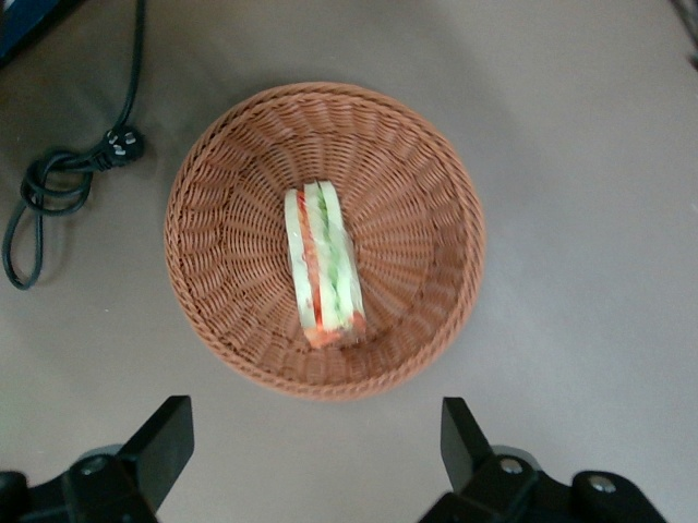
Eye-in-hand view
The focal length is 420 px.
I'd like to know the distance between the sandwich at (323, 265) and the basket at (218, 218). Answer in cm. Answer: Roughly 14.6 cm
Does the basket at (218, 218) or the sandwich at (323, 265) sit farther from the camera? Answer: The basket
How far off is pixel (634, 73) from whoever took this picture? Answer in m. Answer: Roughly 0.387 m
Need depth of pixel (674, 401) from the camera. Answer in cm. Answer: Roughly 44.8 cm
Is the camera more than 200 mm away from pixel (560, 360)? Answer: Yes
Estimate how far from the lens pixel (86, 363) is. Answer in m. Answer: Roughly 0.487 m
